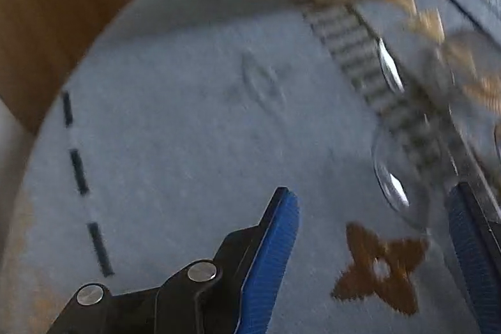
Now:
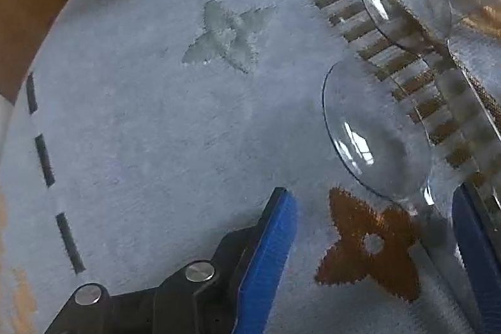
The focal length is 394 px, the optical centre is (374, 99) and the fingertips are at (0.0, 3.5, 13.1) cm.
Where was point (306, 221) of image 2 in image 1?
[324, 247]
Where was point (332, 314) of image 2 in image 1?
[342, 327]
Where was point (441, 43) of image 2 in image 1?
[443, 108]
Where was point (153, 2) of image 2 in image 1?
[194, 45]
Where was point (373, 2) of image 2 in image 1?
[389, 69]
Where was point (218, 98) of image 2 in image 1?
[253, 138]
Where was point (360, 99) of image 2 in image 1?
[376, 151]
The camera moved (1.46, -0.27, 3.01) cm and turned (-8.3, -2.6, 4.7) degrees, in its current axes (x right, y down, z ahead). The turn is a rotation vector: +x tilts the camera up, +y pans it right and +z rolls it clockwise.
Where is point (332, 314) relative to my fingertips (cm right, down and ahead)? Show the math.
In image 1: (342, 327)
Lens distortion: too large to triangulate
Depth by eye ≈ 11.3 cm
Right of the camera ≈ -1.4 cm
Down from the camera ≈ 6.9 cm
From the fingertips = (right, down, depth) - fingertips = (-1.4, 6.9, 11.3) - (0.0, 3.5, 13.1) = (-1.4, 3.4, -1.8) cm
Between the fingers? no
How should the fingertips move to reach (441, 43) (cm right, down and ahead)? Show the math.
In image 1: (443, 108)
Lens distortion: small
Without the rotation = (443, 108) rotated by (8.3, 2.6, -4.7) degrees = (460, 44)
Parallax in x = 460 - 441 = 19 px
Pixels from centre = 460 - 374 = 86 px
Depth = (focal length · move right - pixels from centre · move ahead) / parallax = (394 · 1.46 - 86 · 3.01) / 19 = (575.24 - 258.86) / 19 = 316.38 / 19 = 16.7 cm
Right of the camera = (x - centre x) · depth / focal length = (441 - 374) · 16.7 / 394 = 2.8 cm
Down from the camera = (y - centre y) · depth / focal length = (43 - 99) · 16.7 / 394 = -2.4 cm
From the fingertips = (right, down, depth) - fingertips = (2.8, -2.4, 16.7) - (0.0, 3.5, 13.1) = (2.8, -5.9, 3.6) cm
Between the fingers? no
